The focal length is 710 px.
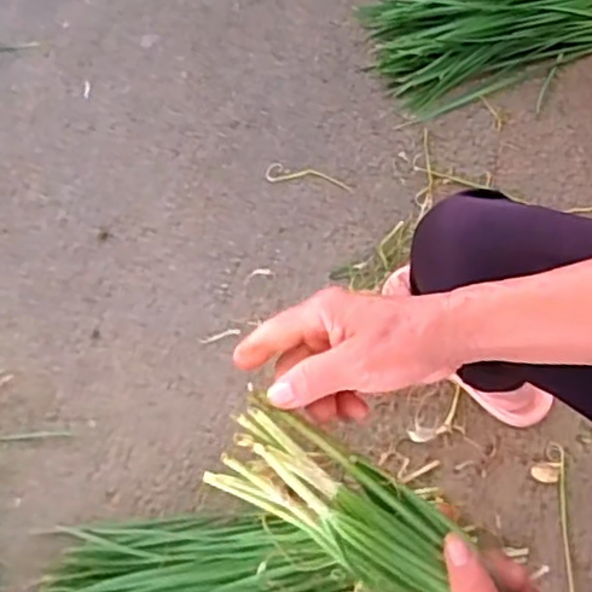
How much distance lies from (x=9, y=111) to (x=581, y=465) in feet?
3.106

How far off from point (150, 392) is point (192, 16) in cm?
60.8

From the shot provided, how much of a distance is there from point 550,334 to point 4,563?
2.360 feet

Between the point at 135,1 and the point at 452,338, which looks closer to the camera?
the point at 452,338

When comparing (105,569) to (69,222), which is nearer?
(105,569)

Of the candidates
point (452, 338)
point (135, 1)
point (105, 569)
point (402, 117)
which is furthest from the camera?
point (135, 1)

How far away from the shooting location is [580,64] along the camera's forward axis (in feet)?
3.244

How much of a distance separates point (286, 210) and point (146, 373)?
26.5cm

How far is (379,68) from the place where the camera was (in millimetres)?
1032

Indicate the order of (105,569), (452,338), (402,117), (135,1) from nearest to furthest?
(452,338) < (105,569) < (402,117) < (135,1)

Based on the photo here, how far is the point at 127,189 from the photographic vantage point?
1.044 m

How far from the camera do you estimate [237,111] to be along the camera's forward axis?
1.059 metres

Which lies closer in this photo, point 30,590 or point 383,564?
point 383,564

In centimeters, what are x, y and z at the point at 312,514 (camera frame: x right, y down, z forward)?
(1.2, 11.2, 40.4)

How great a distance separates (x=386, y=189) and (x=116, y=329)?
0.387m

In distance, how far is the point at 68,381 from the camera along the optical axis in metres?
0.960

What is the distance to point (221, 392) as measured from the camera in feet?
3.002

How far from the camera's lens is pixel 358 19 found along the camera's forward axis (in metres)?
1.084

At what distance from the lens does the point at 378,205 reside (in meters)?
0.955

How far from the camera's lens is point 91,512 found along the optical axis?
2.934ft

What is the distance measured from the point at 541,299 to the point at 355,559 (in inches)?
6.62

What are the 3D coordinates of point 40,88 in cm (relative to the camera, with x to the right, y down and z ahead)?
(-38.6, -32.4, 113.7)

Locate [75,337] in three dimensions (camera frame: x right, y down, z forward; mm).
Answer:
(-267, 43, 978)
